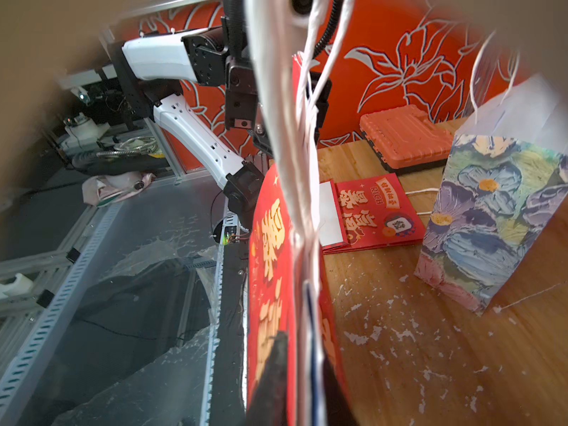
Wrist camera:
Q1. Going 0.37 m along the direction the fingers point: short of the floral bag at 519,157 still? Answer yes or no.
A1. no

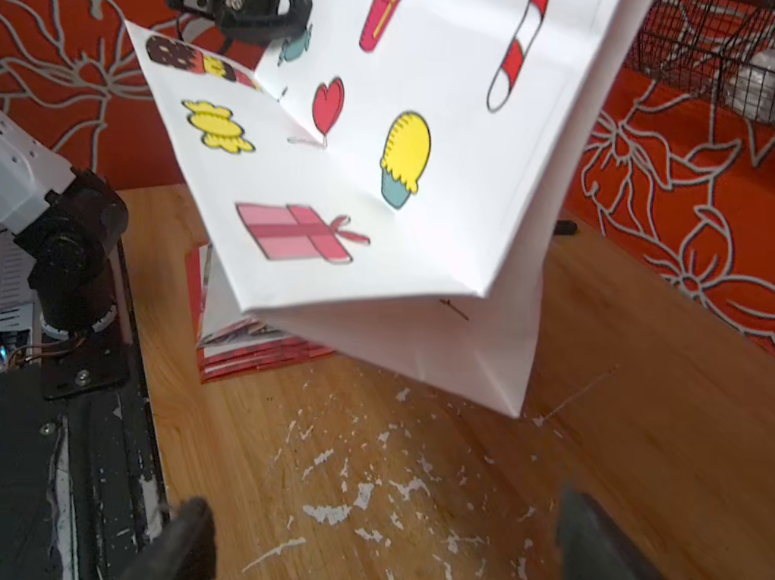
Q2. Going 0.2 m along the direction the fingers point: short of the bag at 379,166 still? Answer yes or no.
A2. no

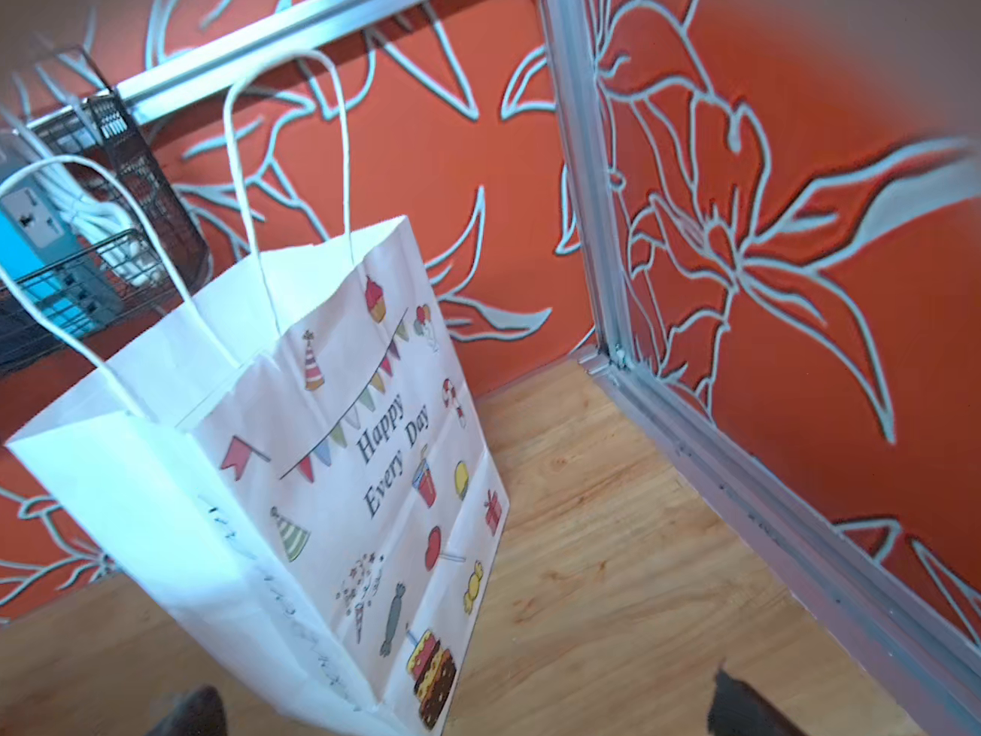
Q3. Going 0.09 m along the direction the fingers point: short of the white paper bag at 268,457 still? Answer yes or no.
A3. yes

